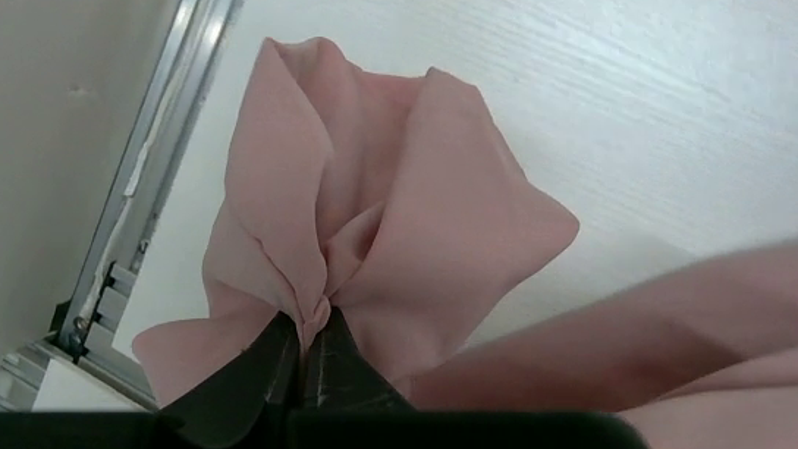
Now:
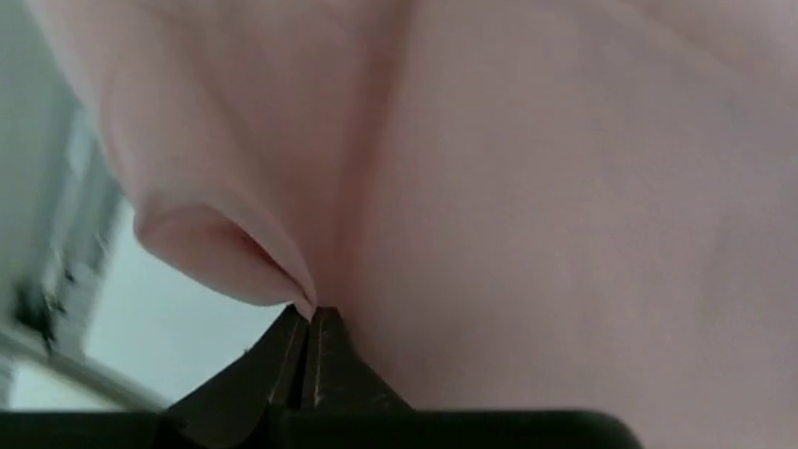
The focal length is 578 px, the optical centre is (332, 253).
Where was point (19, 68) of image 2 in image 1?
[107, 109]
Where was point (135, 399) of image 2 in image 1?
[150, 401]
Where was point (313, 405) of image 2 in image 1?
on the gripper
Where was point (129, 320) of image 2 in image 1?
[158, 308]
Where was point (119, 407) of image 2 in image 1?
[135, 405]
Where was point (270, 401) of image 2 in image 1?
on the gripper
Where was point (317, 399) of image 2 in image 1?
on the gripper
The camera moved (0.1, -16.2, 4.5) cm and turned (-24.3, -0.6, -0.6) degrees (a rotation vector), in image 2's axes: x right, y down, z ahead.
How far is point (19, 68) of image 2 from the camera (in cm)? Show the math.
In image 1: (107, 109)
Lens distortion: small
Without the rotation = (107, 109) rotated by (24.3, 0.6, 0.6) degrees = (65, -205)
Disparity in y = -205 - 68 = -273 px
Pixels from centre = -205 - 253 = -458 px
Depth = (focal length * move down - pixels from centre * move ahead) / disparity = (578 * (-16.2) - (-458) * 4.5) / (-273) = (-9363.6 - (-2061)) / (-273) = -7302.6 / (-273) = 26.7 cm
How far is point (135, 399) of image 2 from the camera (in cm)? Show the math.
In image 1: (150, 401)
Lens distortion: small
Without the rotation = (150, 401) rotated by (24.3, 0.6, 0.6) degrees = (159, 150)
Disparity in y = 150 - 399 = -249 px
Pixels from centre = 150 - 253 = -103 px
Depth = (focal length * move down - pixels from centre * move ahead) / disparity = (578 * (-16.2) - (-103) * 4.5) / (-249) = (-9363.6 - (-463.5)) / (-249) = -8900.1 / (-249) = 35.7 cm
